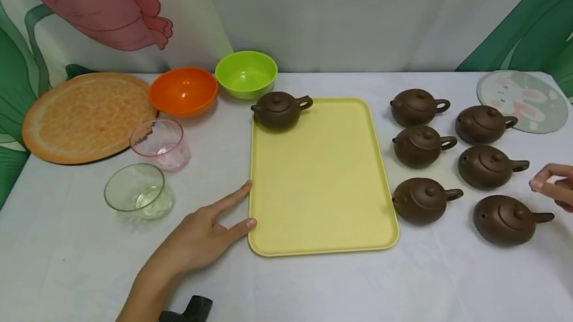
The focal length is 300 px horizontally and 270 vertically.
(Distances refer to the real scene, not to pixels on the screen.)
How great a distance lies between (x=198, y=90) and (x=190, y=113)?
0.155 feet

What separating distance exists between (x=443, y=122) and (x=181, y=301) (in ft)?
1.73

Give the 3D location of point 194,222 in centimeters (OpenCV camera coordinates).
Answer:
(-11.4, 8.4, 40.3)

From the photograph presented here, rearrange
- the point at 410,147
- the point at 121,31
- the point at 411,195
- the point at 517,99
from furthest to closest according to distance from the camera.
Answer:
the point at 517,99
the point at 121,31
the point at 410,147
the point at 411,195

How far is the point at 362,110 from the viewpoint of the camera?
56.4cm

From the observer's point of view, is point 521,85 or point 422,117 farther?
point 521,85

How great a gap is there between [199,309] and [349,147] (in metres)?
0.33

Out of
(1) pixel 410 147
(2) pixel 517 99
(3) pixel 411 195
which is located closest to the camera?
(3) pixel 411 195

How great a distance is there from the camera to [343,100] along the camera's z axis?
0.58 meters

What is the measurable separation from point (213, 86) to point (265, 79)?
0.10 m

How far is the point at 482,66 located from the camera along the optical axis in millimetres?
615

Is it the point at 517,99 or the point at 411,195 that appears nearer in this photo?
the point at 411,195

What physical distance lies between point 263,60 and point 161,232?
365mm

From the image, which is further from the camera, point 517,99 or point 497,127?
point 517,99

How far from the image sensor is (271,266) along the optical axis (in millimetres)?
439

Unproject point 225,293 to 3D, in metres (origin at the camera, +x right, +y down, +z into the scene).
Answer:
(-0.077, 0.187, 0.420)

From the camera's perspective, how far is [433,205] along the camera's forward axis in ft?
1.38

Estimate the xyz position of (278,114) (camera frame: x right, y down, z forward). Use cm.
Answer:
(-1.3, -8.7, 51.4)

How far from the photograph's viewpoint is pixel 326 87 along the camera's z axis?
1.974 feet

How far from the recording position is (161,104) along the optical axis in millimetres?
548

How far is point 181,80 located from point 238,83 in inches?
4.02

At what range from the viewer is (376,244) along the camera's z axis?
0.44 m

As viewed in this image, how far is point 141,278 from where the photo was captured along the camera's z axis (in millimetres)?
363
